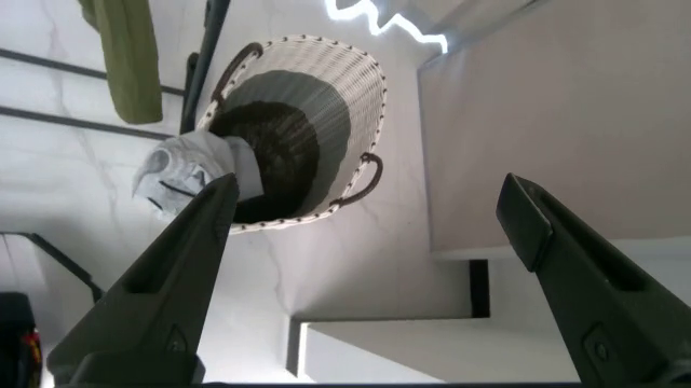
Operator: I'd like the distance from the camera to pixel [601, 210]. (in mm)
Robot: roughly 941 millimetres
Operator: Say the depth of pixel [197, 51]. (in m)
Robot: roughly 1.055 metres
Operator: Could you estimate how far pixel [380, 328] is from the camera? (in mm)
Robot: roughly 994 millimetres
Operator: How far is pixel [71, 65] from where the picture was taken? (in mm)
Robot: roughly 895 millimetres
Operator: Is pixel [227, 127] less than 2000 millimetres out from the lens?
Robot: yes
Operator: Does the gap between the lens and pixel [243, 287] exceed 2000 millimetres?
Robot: no
